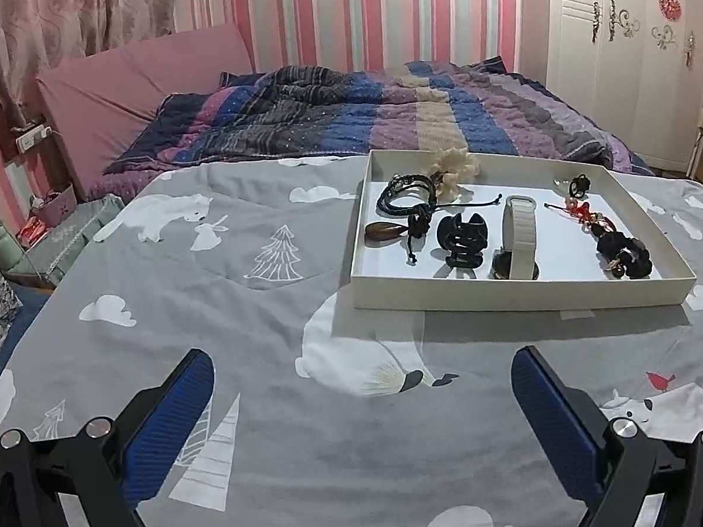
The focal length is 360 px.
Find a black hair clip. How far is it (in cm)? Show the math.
Location: (460, 238)
Edge pixels: (462, 221), (462, 268)
Size in the image = 268 − 221 = 47 px
Actual size ≈ 4.1 cm
Depth = focal length × actual size / size in the image = 360 × 4.1 / 47 = 31.4 cm
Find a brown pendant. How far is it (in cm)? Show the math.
Location: (381, 229)
Edge pixels: (364, 231), (405, 231)
Size in the image = 405 − 364 = 41 px
Actual size ≈ 3.9 cm
Depth = focal length × actual size / size in the image = 360 × 3.9 / 41 = 34.2 cm
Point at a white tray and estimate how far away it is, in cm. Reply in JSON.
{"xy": [571, 282], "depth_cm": 24.3}
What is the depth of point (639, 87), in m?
1.820
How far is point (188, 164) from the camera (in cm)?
118.6
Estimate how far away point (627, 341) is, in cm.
22.8
